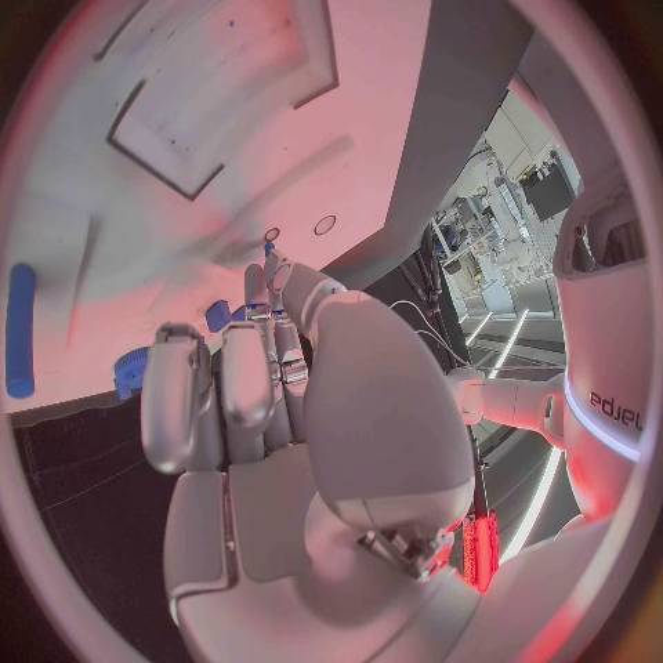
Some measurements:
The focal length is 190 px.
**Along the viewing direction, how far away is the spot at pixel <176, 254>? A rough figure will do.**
87mm

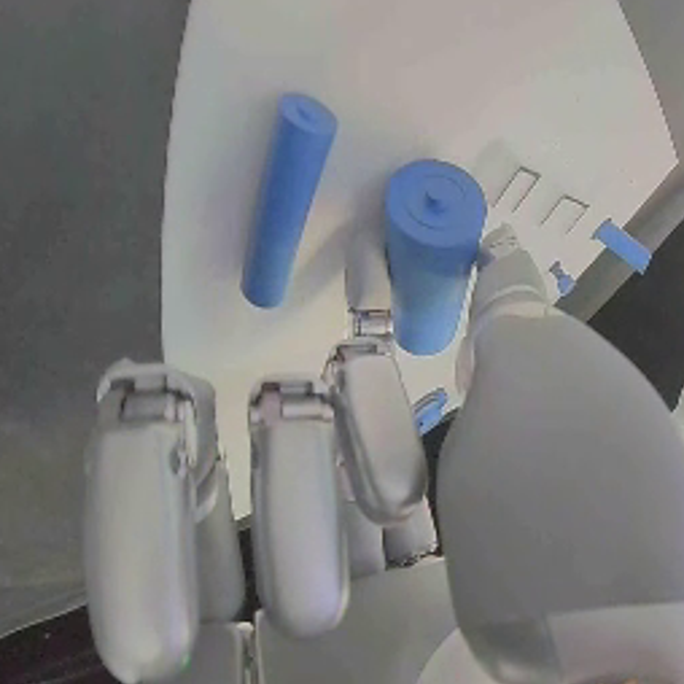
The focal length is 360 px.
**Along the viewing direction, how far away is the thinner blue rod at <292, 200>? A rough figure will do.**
84mm

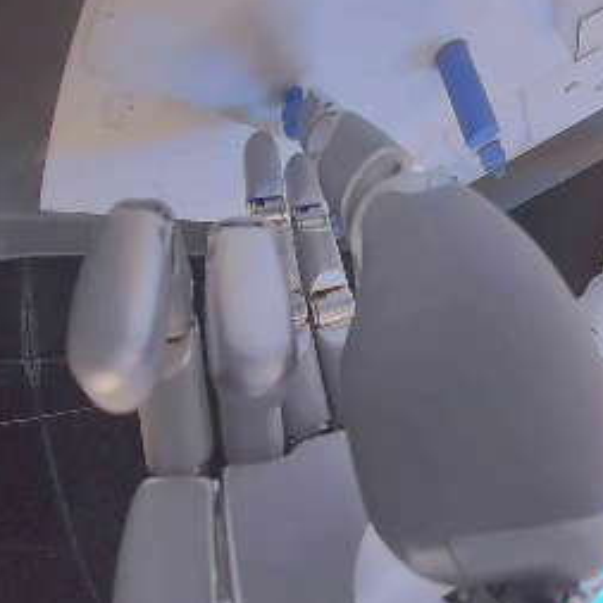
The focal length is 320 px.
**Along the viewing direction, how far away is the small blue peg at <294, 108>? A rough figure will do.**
119mm

